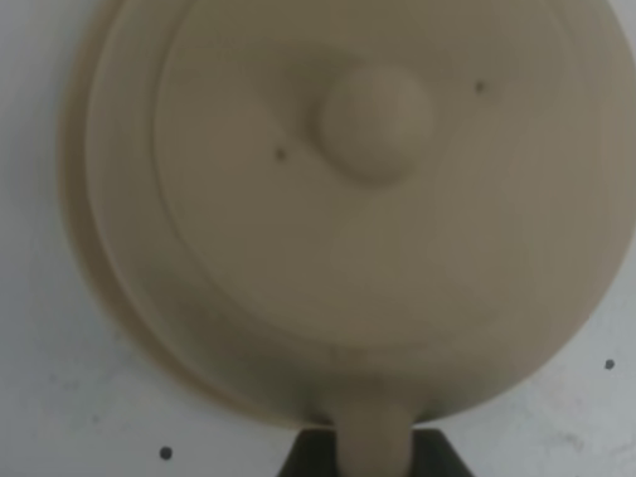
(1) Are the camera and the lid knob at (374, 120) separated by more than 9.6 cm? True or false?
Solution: True
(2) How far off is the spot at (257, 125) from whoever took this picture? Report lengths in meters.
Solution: 0.159 m
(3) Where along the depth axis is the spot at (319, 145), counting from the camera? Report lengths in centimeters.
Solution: 16.0 cm
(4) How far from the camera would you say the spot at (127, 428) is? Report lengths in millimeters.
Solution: 184 mm
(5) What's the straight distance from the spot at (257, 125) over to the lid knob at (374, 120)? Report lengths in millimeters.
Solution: 24 mm
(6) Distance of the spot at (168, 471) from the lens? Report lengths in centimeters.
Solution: 18.7 cm
